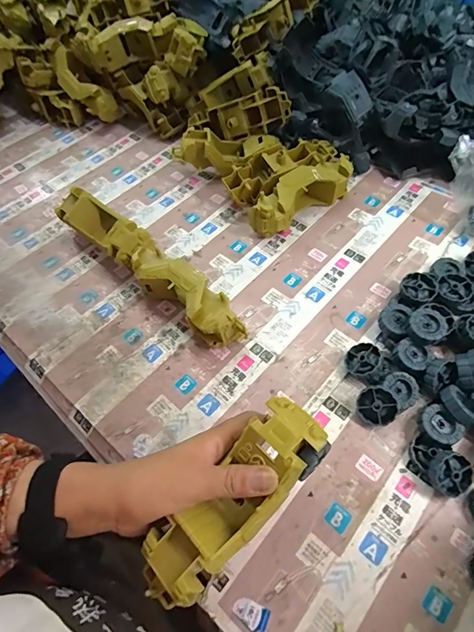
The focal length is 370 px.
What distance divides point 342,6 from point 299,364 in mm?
751

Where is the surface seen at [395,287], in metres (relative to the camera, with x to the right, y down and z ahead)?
(0.196, -0.036, 0.464)

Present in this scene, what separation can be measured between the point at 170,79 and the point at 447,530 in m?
0.729

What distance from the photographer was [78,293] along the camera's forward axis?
0.507 metres

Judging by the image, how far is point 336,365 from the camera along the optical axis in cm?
41.6

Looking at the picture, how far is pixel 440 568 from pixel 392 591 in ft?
0.153

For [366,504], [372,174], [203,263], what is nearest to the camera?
[366,504]

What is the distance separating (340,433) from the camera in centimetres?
37.8

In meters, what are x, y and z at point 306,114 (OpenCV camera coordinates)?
(0.109, -0.318, 0.590)

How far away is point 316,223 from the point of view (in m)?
0.538

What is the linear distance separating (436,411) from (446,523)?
98 millimetres

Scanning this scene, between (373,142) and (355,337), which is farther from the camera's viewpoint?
(373,142)

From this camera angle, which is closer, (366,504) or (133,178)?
(366,504)

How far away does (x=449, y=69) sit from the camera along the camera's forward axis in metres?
0.537

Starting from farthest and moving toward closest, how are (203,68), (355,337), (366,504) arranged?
(203,68)
(355,337)
(366,504)

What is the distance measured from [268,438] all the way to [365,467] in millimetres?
136

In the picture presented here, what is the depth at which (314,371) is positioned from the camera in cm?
41.4

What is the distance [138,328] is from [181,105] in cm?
44.6

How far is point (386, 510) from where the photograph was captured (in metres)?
0.341

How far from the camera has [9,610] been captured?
243mm

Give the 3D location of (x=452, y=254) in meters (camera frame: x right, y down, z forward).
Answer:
(0.282, -0.081, 0.489)

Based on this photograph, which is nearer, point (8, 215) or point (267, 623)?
point (267, 623)

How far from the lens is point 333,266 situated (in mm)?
492
